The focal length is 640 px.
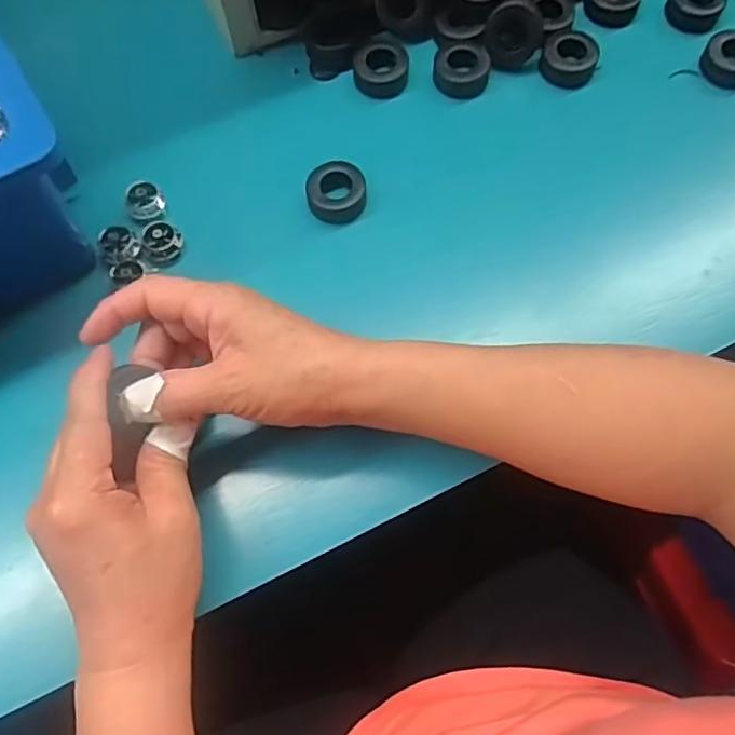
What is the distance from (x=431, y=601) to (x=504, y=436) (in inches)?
10.74

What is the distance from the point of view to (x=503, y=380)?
1.007 feet

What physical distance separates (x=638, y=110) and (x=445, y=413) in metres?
0.297

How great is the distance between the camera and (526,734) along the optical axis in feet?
1.131

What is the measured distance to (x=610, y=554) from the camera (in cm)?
68.2

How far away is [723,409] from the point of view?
0.905 feet

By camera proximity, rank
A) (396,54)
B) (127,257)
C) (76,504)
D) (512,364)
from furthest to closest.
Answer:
(396,54), (127,257), (512,364), (76,504)

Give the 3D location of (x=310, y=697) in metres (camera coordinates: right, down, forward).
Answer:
(-0.050, 0.287, 0.533)

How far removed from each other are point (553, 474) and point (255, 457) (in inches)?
6.53

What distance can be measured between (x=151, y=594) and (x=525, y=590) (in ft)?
1.060

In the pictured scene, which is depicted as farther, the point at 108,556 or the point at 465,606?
the point at 465,606

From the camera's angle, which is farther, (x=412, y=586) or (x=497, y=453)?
(x=412, y=586)

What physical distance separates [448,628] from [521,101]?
1.373ft

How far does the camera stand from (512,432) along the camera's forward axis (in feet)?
1.048

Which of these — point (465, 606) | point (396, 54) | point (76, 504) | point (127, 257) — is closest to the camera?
point (76, 504)

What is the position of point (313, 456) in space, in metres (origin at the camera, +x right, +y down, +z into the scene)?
(-0.031, 0.052, 0.365)

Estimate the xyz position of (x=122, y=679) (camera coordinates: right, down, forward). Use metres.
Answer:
(-0.107, 0.136, 0.269)

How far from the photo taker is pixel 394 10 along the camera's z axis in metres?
0.487

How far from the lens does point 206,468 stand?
14.37 inches

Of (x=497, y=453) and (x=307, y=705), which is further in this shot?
(x=307, y=705)

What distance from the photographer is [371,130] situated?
47.8 cm

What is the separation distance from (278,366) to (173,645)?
135 millimetres

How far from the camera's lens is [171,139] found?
18.55 inches
